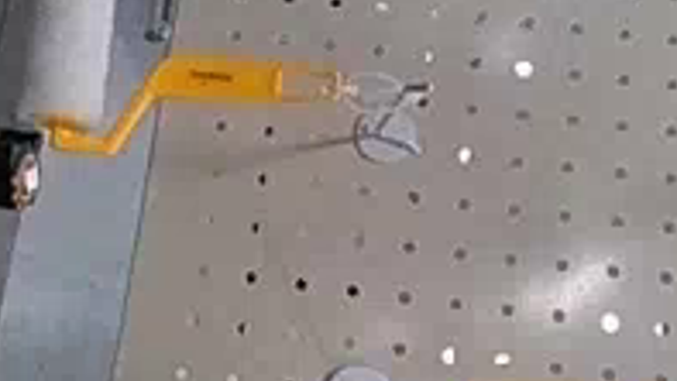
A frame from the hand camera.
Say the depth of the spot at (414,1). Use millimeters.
roughly 464 mm
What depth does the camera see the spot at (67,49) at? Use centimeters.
roughly 33.7 cm
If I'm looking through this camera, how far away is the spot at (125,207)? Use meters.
roughly 2.312 m
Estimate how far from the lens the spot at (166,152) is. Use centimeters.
roughly 43.3 cm
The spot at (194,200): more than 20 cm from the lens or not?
yes
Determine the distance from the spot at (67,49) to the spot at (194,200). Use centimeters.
roughly 12.2 cm
